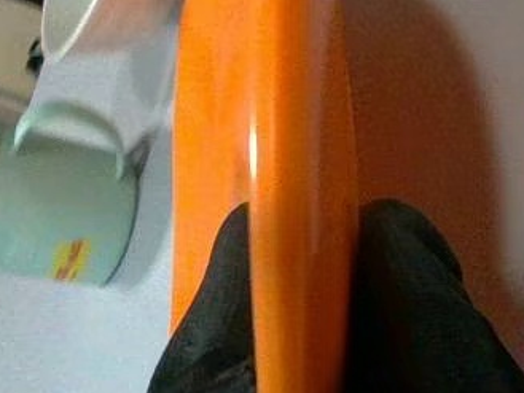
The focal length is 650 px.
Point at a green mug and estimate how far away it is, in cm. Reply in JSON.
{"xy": [43, 204], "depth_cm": 30.9}
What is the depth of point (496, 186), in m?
0.139
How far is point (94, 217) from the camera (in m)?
0.323
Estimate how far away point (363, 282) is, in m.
0.072
